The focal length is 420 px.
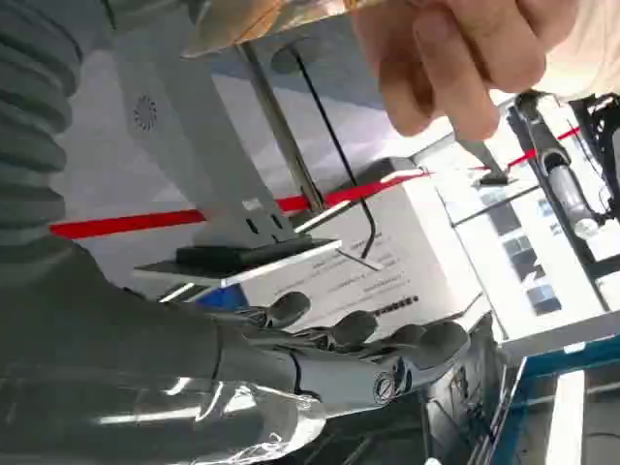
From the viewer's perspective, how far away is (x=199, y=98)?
119.2 centimetres

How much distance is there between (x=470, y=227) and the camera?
5.588 m

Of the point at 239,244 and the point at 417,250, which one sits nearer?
the point at 239,244

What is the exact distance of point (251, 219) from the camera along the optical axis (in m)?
1.112

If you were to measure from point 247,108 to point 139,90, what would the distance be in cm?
145.7

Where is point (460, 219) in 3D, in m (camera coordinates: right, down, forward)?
(2.101, -0.183, 5.695)

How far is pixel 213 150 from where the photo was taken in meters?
1.151

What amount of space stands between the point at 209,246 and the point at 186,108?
14.73 inches

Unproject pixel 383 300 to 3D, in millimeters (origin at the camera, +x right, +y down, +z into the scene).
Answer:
(976, 905, 5502)

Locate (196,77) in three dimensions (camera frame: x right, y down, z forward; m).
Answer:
(-0.320, -0.438, 1.216)

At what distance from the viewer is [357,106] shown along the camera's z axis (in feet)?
11.023

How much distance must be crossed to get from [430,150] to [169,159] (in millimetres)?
5423

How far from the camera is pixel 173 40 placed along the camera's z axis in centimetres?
121.2

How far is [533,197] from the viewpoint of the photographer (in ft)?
16.385

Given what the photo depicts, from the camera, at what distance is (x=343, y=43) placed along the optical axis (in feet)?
7.643

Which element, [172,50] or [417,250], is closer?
[172,50]

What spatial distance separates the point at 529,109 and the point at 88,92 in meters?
1.864

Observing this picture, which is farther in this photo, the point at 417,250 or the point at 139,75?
the point at 417,250

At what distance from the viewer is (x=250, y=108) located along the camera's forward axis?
260.0 cm

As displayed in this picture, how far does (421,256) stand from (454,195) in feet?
3.491

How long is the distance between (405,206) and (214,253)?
15.123 feet
